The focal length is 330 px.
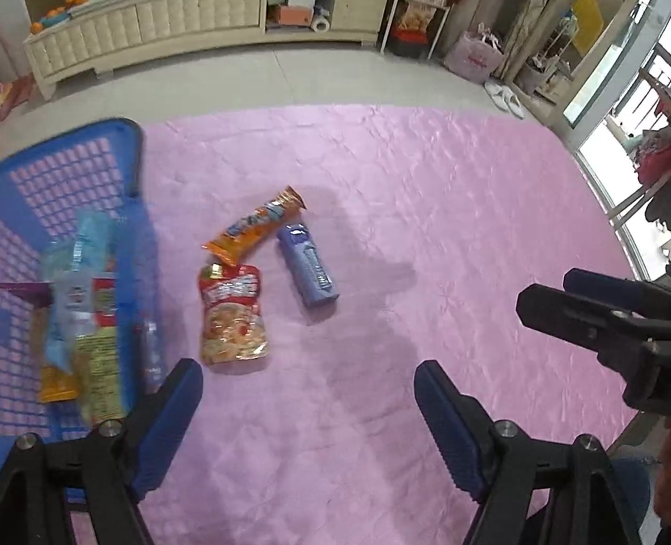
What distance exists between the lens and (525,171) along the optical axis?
1.479 ft

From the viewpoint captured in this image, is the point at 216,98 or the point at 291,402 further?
the point at 216,98

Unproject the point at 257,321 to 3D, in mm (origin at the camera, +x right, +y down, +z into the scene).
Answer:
(-64, 41, 262)

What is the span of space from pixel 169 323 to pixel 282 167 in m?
0.210

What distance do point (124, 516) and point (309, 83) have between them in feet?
4.401

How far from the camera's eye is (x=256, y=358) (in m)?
0.254

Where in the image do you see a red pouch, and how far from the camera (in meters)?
[232,314], 0.253 meters

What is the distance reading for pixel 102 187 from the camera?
22.4cm

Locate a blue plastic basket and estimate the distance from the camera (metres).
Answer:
(37, 168), 0.173 metres

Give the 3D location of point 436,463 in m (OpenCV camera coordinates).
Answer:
(0.093, 0.167, 0.240)

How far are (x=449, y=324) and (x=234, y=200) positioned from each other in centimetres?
25.1

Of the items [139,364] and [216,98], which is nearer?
[139,364]

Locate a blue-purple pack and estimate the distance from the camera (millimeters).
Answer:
(306,264), 280 millimeters

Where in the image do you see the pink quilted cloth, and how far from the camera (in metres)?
[406,195], 0.366 metres

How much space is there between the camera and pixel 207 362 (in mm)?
241

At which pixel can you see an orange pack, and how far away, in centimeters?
(257, 226), 28.8 centimeters

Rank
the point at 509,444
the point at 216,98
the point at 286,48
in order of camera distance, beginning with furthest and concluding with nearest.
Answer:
the point at 286,48 > the point at 216,98 > the point at 509,444

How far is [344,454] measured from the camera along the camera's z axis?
23.2 cm

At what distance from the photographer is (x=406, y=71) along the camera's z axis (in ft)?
4.284

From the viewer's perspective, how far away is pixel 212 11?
3.097 feet

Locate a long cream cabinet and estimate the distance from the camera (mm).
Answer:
[195, 21], 956 mm

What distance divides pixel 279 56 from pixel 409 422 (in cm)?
145.0

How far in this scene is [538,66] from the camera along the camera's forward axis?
1431mm
